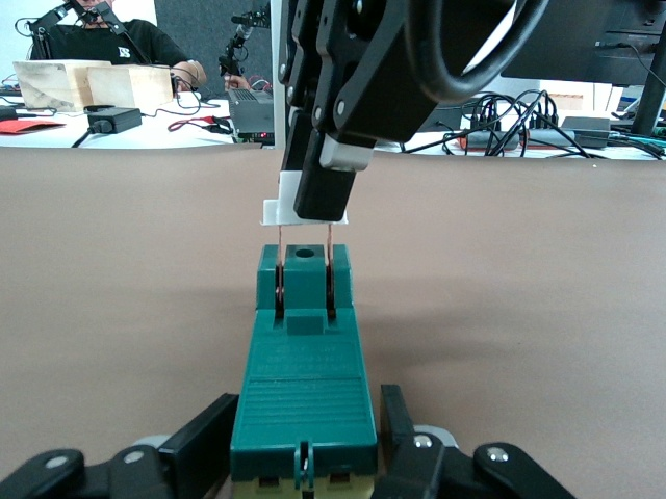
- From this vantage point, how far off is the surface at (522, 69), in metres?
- Around 0.773 metres.
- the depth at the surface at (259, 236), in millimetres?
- Around 309 millimetres.
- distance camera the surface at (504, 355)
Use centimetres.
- Around 19.4 centimetres.
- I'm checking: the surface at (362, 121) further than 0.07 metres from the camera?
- Yep.
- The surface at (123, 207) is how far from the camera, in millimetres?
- Around 355 millimetres.
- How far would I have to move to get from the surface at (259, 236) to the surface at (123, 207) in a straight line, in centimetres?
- Around 14.1 centimetres.
